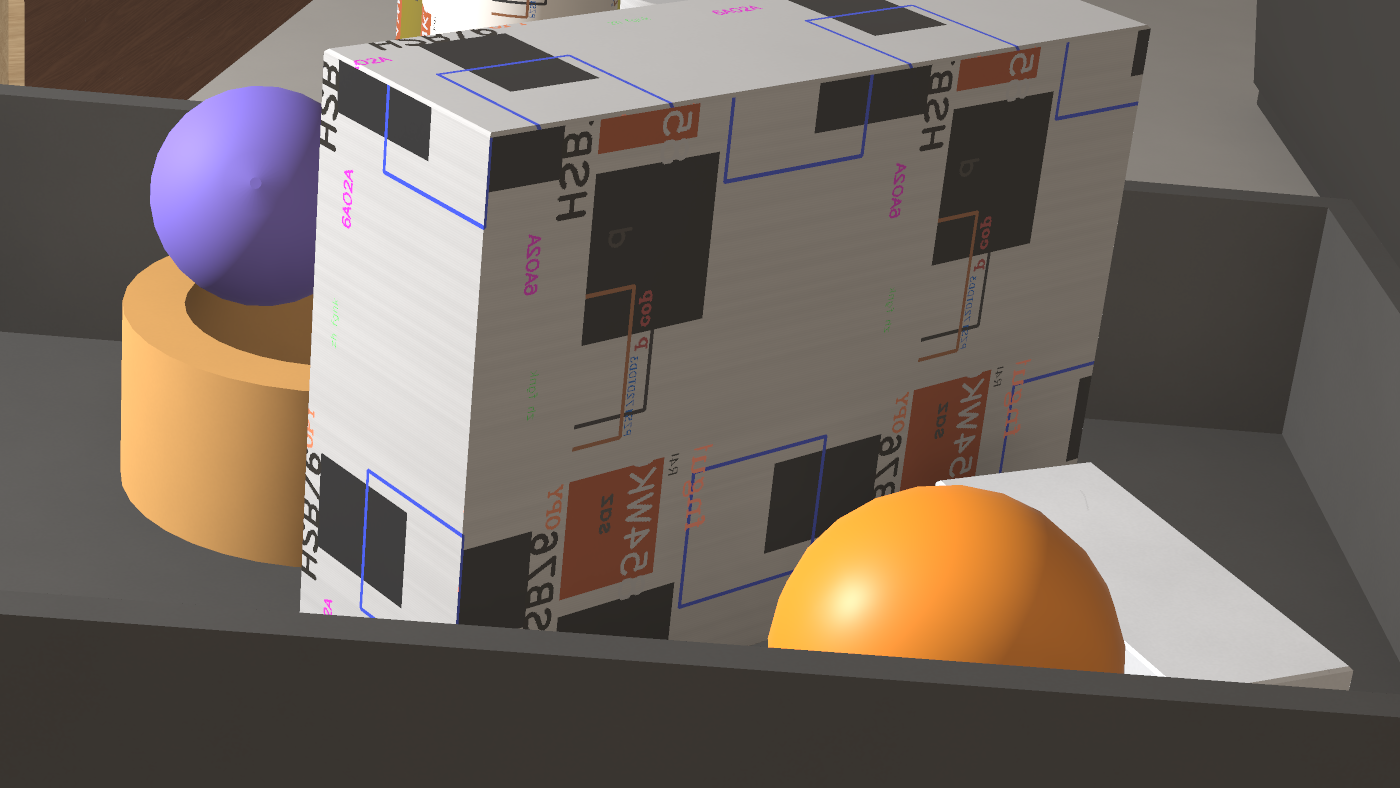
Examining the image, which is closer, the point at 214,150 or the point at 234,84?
the point at 214,150

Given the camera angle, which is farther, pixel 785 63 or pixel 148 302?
pixel 148 302

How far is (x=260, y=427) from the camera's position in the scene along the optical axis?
661 mm

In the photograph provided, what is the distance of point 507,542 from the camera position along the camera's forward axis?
1.946ft

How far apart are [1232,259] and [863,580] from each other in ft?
0.887

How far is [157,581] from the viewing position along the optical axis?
2.171 ft

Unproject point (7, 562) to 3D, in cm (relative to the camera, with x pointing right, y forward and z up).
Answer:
(-16.9, 66.3, -4.1)

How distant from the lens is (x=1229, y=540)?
74.1 cm

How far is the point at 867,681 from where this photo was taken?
19.95 inches

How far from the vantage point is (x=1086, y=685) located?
51.2cm

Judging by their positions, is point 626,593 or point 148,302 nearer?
point 626,593

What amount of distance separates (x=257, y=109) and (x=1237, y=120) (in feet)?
1.758

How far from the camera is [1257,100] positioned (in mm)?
1122

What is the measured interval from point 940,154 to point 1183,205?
165mm

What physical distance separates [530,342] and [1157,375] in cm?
28.4

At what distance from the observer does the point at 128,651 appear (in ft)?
1.642

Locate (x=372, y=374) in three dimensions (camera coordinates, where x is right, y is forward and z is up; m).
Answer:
(-0.072, 0.599, 0.004)
